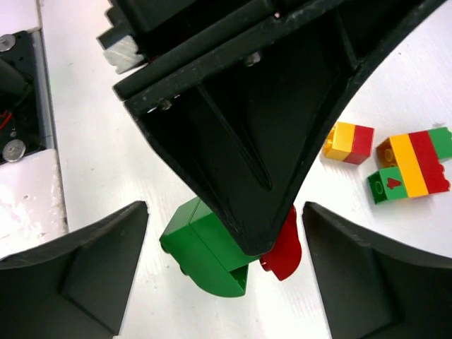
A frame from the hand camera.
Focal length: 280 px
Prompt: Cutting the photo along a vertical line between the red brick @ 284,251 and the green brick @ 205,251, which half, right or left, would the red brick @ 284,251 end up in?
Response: right

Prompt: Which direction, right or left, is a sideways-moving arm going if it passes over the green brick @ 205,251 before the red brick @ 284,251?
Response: right

